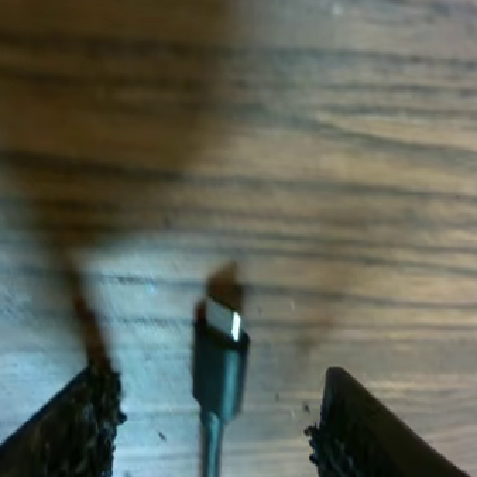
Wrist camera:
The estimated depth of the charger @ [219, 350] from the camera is 10 cm.
